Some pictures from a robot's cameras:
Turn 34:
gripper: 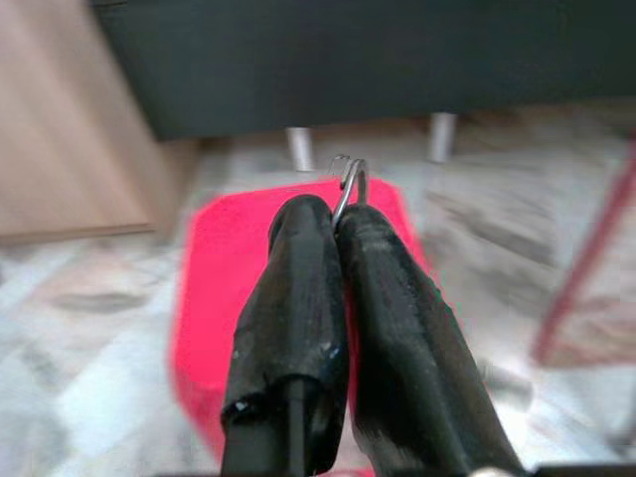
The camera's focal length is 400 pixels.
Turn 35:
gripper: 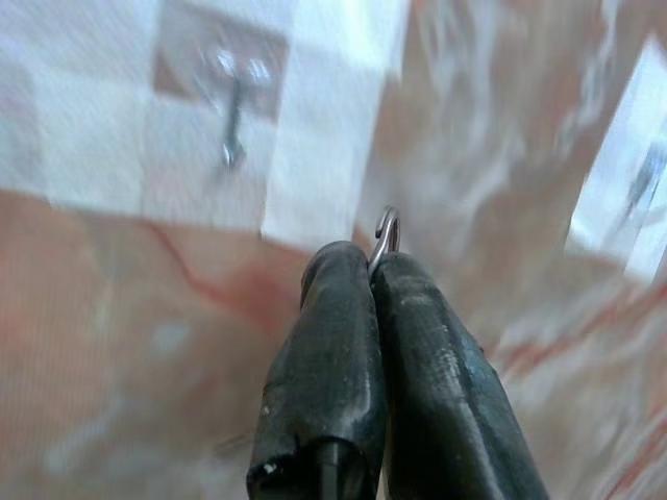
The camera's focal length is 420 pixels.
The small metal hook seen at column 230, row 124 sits one hundred sixteen millimetres from the camera.
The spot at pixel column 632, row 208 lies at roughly two hundred sixteen millimetres from the camera.
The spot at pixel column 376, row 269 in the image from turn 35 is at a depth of eighty-eight millimetres.
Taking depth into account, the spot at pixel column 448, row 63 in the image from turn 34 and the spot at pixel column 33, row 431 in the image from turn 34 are one thousand one hundred sixty-one millimetres apart.
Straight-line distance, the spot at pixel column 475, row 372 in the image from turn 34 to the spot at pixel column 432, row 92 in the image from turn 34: nine hundred seventy-eight millimetres.
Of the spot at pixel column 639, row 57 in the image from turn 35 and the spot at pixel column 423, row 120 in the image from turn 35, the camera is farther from the spot at pixel column 639, row 57 in the image from turn 35.
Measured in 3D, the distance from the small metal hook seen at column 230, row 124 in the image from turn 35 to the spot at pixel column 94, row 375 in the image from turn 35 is eighty-three millimetres.
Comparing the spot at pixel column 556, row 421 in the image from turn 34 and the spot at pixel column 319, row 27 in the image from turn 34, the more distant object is the spot at pixel column 319, row 27 in the image from turn 34.
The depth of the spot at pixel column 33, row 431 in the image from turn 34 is seven hundred ninety-five millimetres.
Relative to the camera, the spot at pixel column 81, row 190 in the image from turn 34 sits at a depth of nine hundred forty-two millimetres.
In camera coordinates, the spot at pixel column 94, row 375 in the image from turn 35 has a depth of one hundred twenty-two millimetres.
